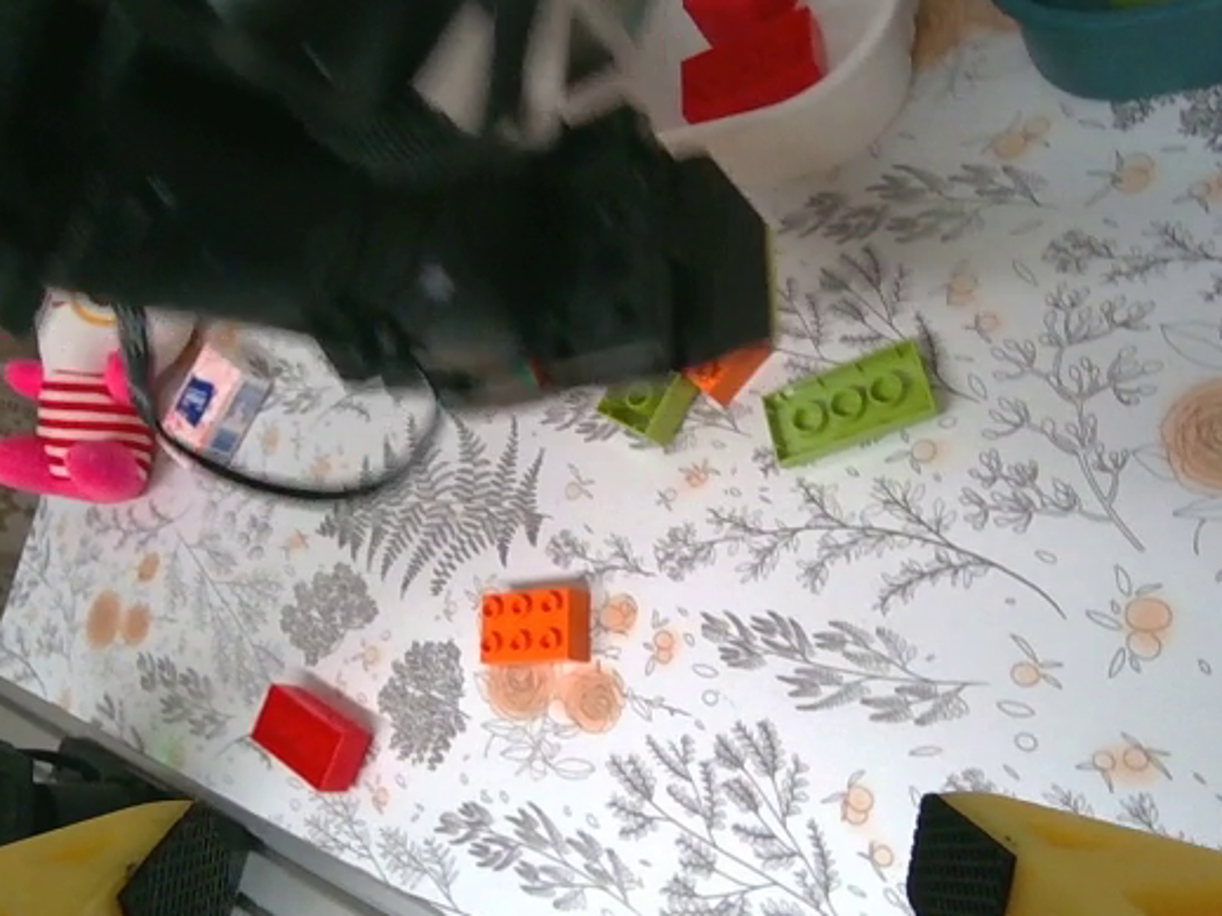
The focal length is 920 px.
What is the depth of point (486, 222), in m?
0.20
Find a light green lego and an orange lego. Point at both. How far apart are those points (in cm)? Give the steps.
Light green lego: pixel (841, 408), depth ≈ 36.7 cm
Orange lego: pixel (538, 625), depth ≈ 40.9 cm
Difference in the image plane ≈ 15.3 cm
Depth difference = 40.9 - 36.7 = 4.2 cm
Straight-line distance = √(difference in the image plane² + depth difference²) = √(15.3² + 4.2²) = 15.9 cm
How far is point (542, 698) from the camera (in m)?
0.42
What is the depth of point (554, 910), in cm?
39.1
